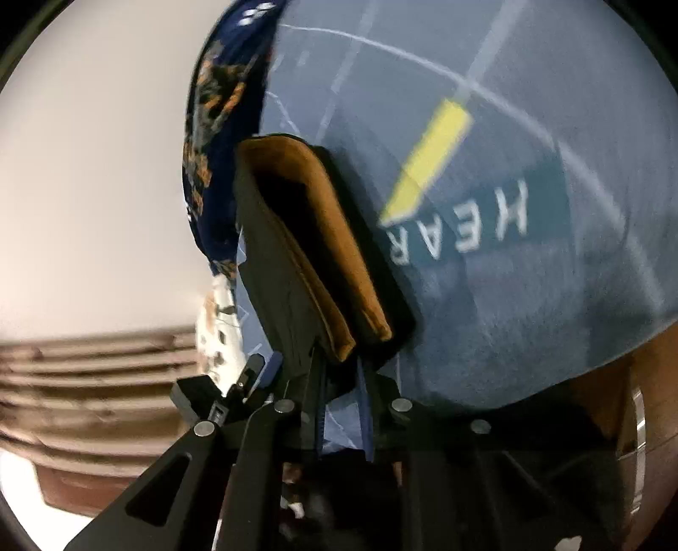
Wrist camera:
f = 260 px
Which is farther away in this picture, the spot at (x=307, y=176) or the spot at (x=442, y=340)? the spot at (x=307, y=176)
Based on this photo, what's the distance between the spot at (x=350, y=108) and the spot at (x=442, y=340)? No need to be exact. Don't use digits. one hundred sixty-six millimetres
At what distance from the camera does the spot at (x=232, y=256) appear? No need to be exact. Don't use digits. six hundred sixty-nine millimetres
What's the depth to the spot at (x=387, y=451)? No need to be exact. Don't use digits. sixty-five millimetres
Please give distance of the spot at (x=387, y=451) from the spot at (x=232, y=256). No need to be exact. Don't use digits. six hundred eighty-seven millimetres
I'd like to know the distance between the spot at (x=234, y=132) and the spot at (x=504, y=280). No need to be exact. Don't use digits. four hundred ninety-nine millimetres
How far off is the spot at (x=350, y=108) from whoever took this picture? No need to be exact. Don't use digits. one hundred fifty-eight millimetres
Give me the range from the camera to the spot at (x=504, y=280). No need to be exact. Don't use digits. seventy-nine millimetres
